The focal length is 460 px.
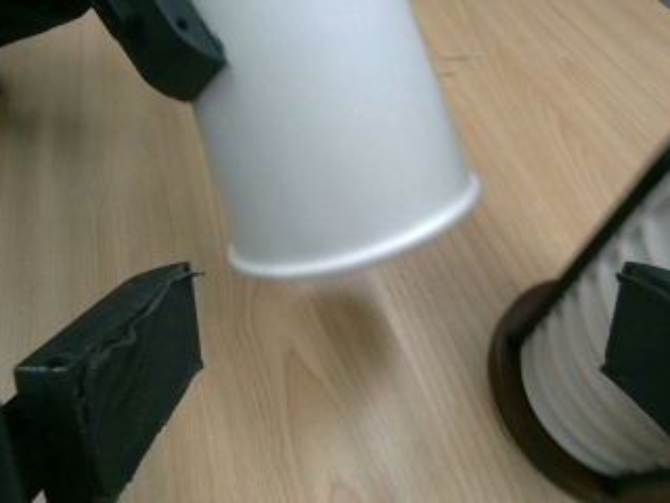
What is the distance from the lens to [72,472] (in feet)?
0.191

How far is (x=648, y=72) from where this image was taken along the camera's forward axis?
0.378 metres

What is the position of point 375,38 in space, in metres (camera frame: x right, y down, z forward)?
(0.010, -0.053, 0.114)

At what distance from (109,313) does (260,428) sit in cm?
13.1

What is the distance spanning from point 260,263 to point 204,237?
0.367ft

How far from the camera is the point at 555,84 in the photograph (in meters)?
0.349

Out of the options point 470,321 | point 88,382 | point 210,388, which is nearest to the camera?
point 88,382

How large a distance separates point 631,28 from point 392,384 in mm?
440

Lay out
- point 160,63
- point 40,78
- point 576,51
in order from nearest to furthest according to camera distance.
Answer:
point 160,63 < point 40,78 < point 576,51

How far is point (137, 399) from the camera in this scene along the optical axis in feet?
0.215

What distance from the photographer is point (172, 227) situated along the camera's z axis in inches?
9.27

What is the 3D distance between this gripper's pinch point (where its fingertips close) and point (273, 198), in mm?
39

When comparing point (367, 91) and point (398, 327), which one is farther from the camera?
point (398, 327)

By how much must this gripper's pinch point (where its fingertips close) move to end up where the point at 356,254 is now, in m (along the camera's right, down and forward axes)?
(-0.010, -0.006, 0.008)

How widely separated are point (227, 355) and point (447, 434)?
9.9 cm

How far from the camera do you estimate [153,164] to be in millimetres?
259

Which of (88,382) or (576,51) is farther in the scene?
(576,51)

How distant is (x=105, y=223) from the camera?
0.767ft

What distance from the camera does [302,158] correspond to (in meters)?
0.116

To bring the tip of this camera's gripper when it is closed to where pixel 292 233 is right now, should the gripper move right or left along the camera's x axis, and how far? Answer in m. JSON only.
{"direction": "left", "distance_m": 0.027}

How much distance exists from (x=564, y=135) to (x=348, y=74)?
0.259 m

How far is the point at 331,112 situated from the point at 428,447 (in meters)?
0.140

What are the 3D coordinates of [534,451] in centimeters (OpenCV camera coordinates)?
(8.0, 8.0, 17.7)

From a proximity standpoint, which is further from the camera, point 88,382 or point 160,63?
point 160,63

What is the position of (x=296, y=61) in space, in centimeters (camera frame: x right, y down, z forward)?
(-0.9, -4.6, 11.0)

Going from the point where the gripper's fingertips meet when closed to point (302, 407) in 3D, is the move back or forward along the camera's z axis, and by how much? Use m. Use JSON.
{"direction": "forward", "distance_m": 0.078}

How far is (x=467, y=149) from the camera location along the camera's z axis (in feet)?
0.962
